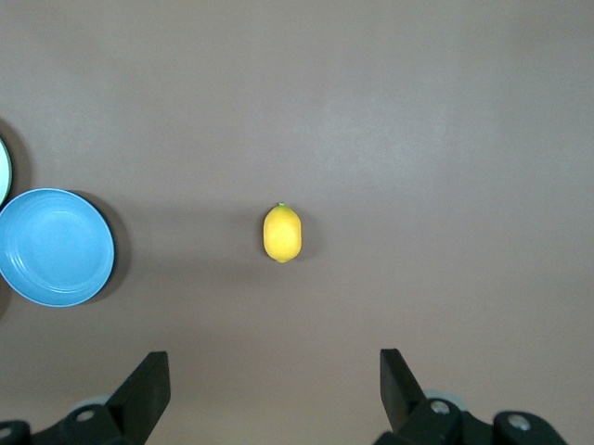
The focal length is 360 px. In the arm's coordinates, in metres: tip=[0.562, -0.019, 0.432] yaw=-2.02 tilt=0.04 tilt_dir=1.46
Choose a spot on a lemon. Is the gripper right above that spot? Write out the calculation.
Lemon: pixel (281, 222)
Going straight down, the gripper lands at: (298, 232)
Gap right in the image ≈ -0.024 m
Gap up in the image ≈ 0.016 m
Image right, in the arm's axes = (cos(yaw), sin(yaw)) = (cos(-2.02), sin(-2.02)) = (-0.434, -0.901)
Image up, in the arm's axes = (-sin(yaw), cos(yaw)) = (0.901, -0.434)
Move = gap right * image right + gap up * image up = -0.024 * (-0.434, -0.901) + 0.016 * (0.901, -0.434) = (0.025, 0.015) m
New position = tip + move = (0.562, -0.019) + (0.025, 0.015) = (0.587, -0.004) m
Distance to move = sqrt(0.025^2 + 0.015^2) = 0.029 m
Lined up (within 0.02 m)? 0.029 >= 0.02, so no
